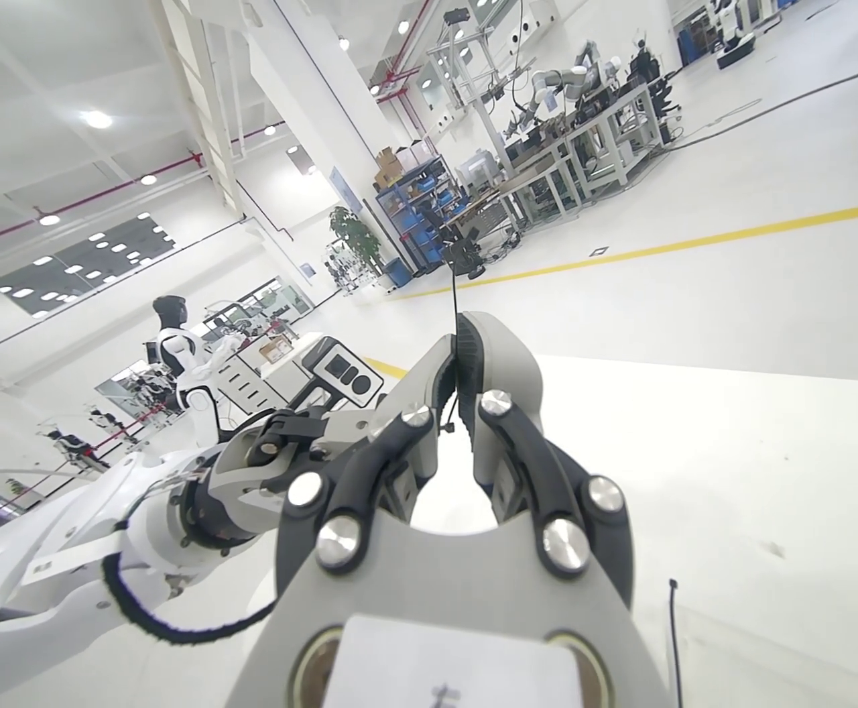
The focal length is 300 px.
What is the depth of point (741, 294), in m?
1.31
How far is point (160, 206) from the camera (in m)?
5.40
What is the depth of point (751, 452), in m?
0.27
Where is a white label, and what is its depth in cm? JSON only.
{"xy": [389, 662], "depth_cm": 4.3}
